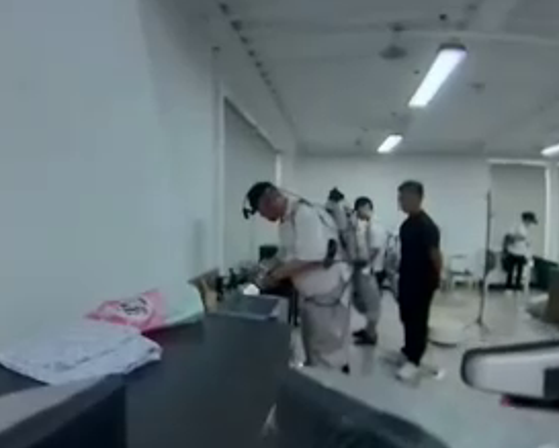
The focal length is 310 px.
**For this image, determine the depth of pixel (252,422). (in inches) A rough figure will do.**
Around 15 in.

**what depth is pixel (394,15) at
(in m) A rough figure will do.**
Around 2.01 m.

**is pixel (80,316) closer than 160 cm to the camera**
Yes.

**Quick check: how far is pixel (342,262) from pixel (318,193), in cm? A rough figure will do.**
Around 338 cm.

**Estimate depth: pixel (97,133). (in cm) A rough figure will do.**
Around 95 cm.

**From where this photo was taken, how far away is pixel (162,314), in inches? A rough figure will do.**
Around 25 in.

